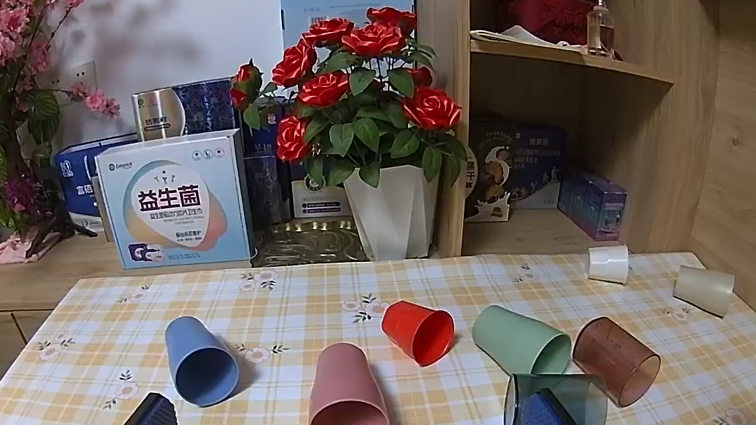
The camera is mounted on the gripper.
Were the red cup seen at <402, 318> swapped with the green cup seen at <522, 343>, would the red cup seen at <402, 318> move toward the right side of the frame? Yes.
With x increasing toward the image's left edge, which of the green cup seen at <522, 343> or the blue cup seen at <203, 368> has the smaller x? The green cup.
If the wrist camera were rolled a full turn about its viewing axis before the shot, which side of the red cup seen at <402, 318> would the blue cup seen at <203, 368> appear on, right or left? Left.
